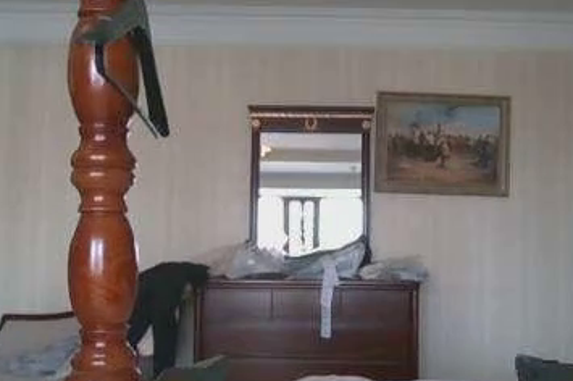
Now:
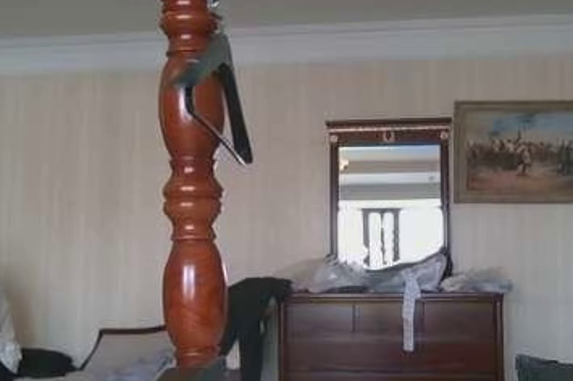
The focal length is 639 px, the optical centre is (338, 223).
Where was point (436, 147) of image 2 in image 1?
[358, 136]
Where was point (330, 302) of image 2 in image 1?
[247, 288]
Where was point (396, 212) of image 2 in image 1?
[316, 201]
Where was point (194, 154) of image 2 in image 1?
[105, 121]
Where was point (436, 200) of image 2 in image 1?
[356, 190]
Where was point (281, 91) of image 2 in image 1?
[203, 72]
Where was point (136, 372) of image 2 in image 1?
[42, 359]
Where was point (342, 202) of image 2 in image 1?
[263, 189]
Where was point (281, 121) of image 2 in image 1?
[202, 104]
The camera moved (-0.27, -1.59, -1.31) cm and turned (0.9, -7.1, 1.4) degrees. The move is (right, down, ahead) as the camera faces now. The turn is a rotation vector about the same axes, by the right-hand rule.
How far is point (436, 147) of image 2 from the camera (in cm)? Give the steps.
Match in image 1: (358, 136)
Lens distortion: small
With the camera's turn undone = (358, 136) rotated by (-0.9, 7.1, -1.4) degrees = (436, 144)
Parallax in y = 144 - 147 = -3 px, too small to triangulate
Depth ~ 379.2 cm
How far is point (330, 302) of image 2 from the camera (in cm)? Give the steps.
Match in image 1: (247, 288)
Lens distortion: small
With the camera's turn undone = (247, 288) rotated by (-0.9, 7.1, -1.4) degrees = (328, 299)
Parallax in y = 299 - 302 = -3 px, too small to triangulate
Depth ~ 335.4 cm
